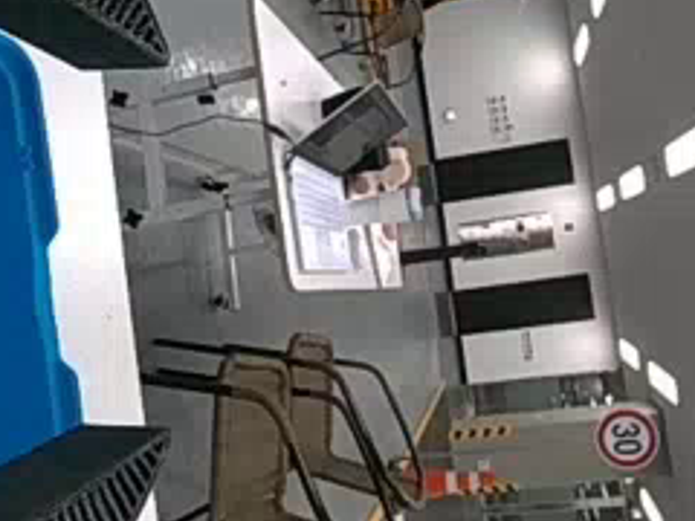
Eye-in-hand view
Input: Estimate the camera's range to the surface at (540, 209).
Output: roughly 8.66 m
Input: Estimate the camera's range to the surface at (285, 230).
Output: roughly 1.21 m
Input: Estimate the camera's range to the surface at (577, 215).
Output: roughly 8.62 m
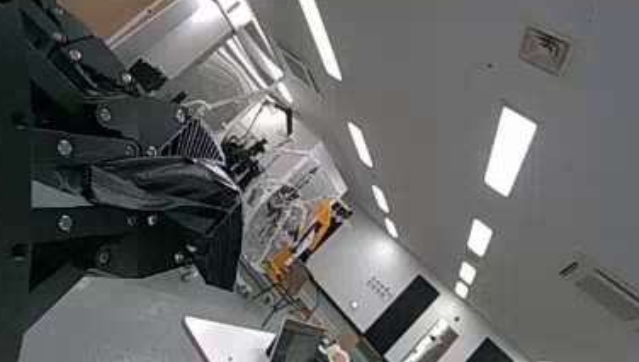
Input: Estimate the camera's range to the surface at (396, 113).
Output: roughly 4.20 m
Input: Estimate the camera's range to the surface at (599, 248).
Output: roughly 2.98 m
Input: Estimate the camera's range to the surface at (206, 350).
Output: roughly 1.03 m
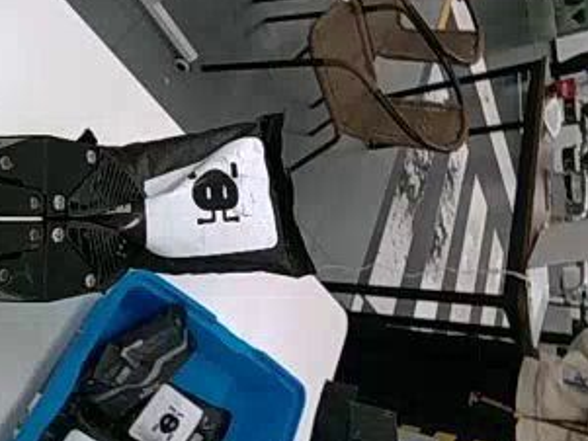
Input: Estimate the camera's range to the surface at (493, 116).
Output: roughly 5.21 m
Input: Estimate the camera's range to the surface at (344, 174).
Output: roughly 2.34 m
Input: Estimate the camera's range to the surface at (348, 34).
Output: roughly 1.55 m
